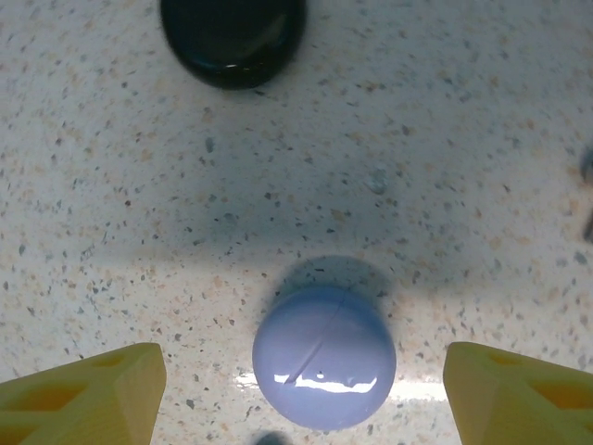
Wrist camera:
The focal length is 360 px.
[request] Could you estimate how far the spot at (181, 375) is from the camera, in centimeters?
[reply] ~14.8 centimeters
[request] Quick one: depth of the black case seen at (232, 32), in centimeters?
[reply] ~11.4 centimeters
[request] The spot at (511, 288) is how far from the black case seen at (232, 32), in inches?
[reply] ~5.0 inches
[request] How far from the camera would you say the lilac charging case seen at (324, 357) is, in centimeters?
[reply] ~11.8 centimeters
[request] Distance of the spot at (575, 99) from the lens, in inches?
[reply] ~4.6 inches
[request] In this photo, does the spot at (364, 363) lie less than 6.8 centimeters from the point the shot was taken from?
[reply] No
